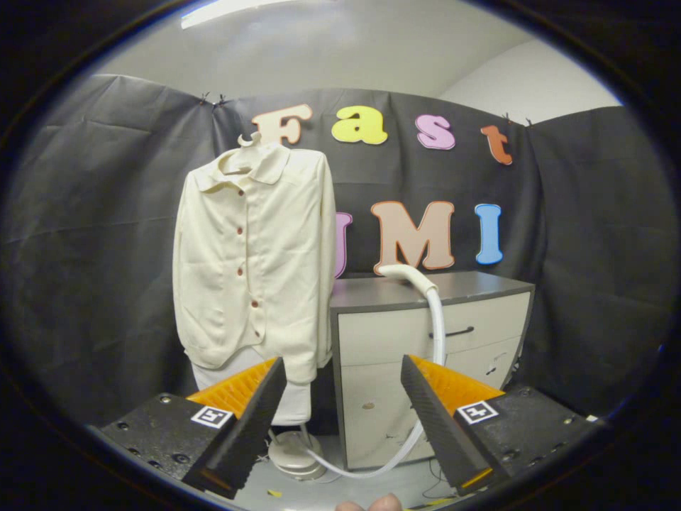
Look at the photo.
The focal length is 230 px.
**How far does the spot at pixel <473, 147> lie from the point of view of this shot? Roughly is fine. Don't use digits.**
Thirty-four inches.

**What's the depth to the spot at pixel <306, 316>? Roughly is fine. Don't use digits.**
Nineteen inches.

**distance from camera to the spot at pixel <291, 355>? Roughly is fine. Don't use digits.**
Eighteen inches.

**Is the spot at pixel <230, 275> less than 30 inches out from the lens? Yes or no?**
Yes.

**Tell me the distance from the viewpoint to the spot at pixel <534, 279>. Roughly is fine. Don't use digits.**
Thirty-five inches.

